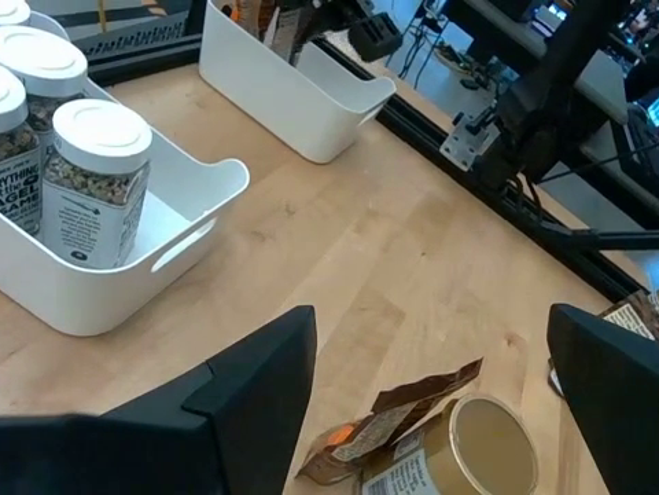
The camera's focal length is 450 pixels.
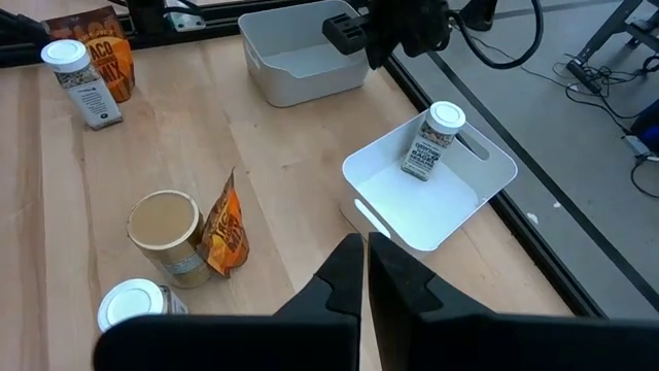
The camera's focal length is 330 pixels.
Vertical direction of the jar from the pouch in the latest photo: down
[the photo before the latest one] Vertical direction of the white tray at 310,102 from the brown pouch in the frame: up
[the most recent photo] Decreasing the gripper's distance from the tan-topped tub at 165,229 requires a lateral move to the left.
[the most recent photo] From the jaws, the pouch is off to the left as seen in the photo.
